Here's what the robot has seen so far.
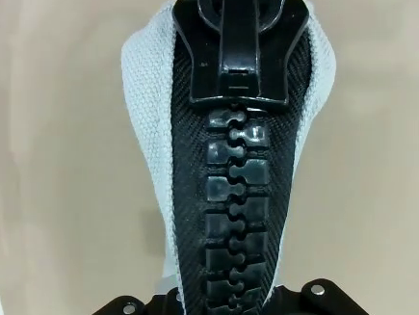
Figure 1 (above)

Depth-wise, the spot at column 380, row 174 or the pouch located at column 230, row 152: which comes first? pouch located at column 230, row 152
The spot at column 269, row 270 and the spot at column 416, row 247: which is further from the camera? spot at column 416, row 247
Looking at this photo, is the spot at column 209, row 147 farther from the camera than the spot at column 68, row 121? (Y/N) N
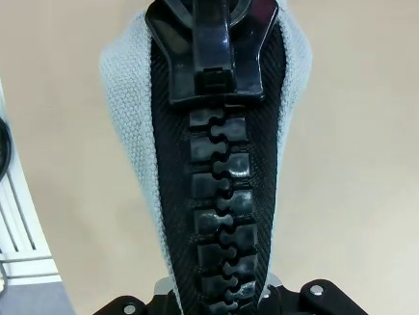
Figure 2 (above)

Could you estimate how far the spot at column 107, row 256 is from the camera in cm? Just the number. 31.9
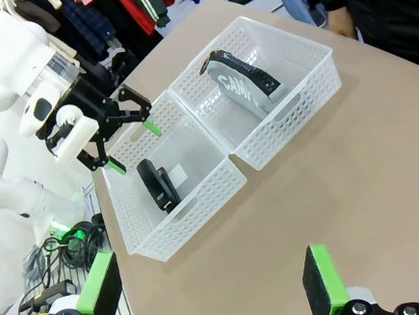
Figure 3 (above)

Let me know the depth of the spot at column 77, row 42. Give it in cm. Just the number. 194.4
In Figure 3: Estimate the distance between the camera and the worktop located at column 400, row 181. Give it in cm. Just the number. 38.3
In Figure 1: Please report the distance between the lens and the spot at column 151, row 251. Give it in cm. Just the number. 18.7
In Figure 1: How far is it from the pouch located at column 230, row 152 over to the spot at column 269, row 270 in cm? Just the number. 2.9
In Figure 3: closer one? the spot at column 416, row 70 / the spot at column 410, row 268 spot at column 410, row 268
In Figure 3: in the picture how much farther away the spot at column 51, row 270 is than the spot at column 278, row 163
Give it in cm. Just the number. 47.3
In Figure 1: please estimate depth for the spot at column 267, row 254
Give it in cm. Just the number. 7.7
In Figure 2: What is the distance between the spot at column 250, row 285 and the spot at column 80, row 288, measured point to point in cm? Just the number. 30.5
